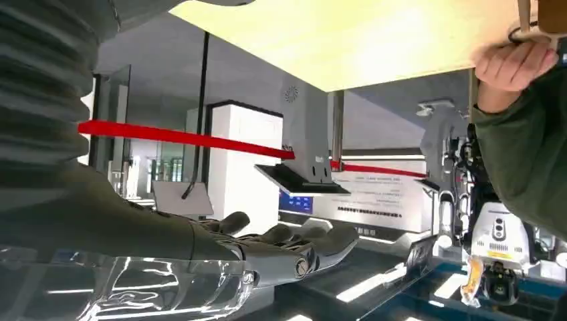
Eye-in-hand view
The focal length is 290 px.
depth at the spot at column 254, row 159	3.93 metres
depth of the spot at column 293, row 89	1.56 metres
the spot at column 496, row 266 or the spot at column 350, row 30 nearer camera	The spot at column 350, row 30
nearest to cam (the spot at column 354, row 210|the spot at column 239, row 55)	The spot at column 239, row 55
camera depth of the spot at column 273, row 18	0.41 metres
